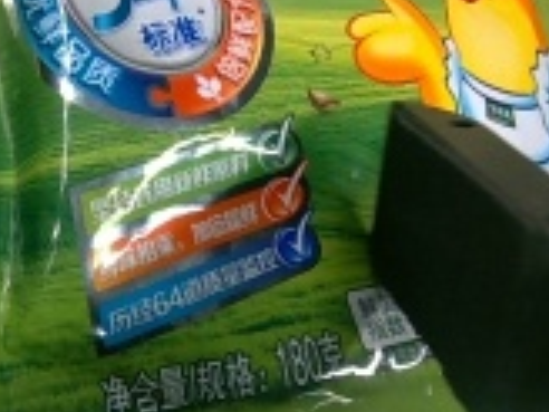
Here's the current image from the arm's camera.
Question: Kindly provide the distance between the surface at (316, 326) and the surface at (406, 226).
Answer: 1.8cm

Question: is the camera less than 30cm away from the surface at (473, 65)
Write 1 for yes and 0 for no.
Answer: 1

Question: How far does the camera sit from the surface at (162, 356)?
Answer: Somewhere near 8.9cm.

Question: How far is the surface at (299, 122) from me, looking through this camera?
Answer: It's 10.7cm away.

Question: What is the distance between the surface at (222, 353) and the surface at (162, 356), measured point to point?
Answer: Approximately 0.8cm.

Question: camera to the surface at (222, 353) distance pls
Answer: Around 9.3cm.

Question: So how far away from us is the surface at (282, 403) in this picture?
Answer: About 9.5cm from the camera.

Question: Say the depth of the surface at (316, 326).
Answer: It's roughly 10.0cm from the lens.

